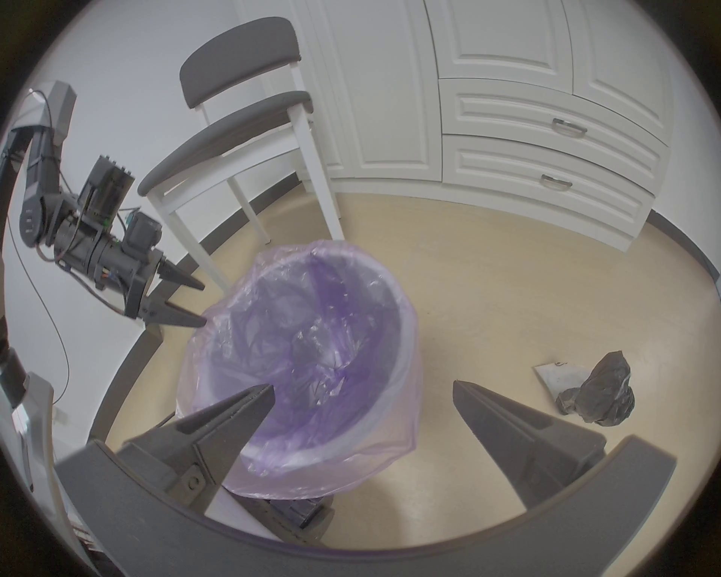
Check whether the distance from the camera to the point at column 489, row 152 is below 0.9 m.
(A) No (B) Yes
(B) Yes

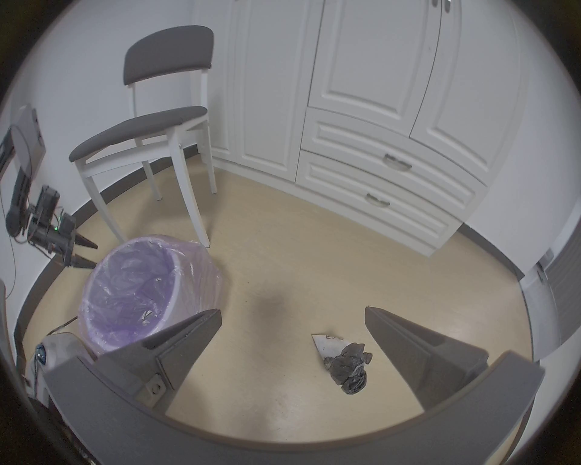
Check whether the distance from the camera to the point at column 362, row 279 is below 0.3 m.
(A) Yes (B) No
(B) No

